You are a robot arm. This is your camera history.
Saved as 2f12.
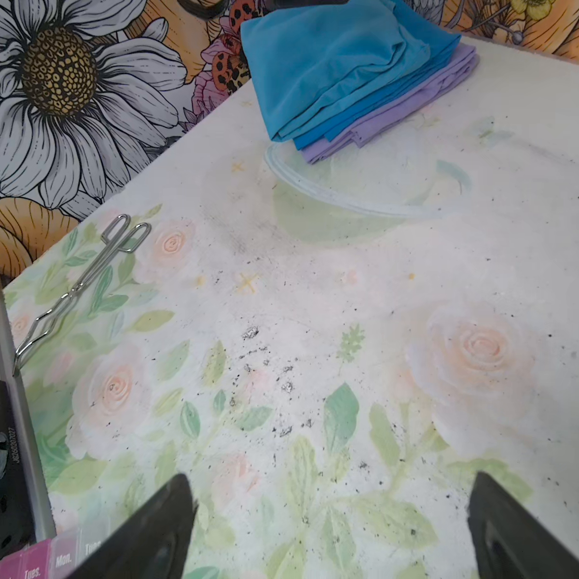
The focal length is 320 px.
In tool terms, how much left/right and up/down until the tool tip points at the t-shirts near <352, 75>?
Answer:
Right by 3.0 centimeters; up by 14.0 centimeters
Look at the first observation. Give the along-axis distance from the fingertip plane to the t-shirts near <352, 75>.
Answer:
Roughly 38.0 centimeters
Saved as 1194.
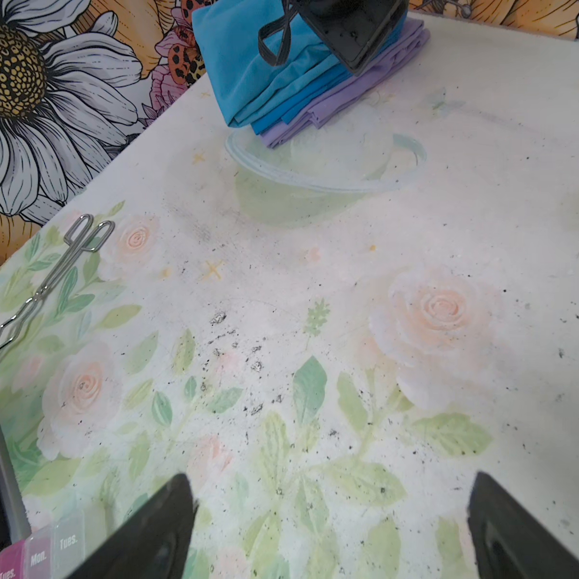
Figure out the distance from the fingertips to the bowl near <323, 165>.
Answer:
Roughly 34.8 centimeters
